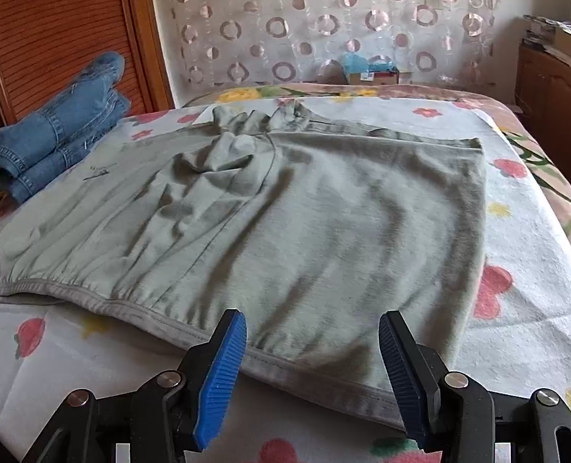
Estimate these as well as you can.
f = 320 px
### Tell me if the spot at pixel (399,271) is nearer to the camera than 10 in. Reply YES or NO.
YES

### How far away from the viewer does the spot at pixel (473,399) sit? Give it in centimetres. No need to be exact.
6 cm from the camera.

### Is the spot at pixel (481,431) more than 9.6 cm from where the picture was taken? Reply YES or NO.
NO

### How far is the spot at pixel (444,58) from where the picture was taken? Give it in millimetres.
Maybe 1846 mm.

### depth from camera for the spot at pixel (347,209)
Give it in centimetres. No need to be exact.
The depth is 20 cm.

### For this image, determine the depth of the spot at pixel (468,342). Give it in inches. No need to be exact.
Depth: 5 in.

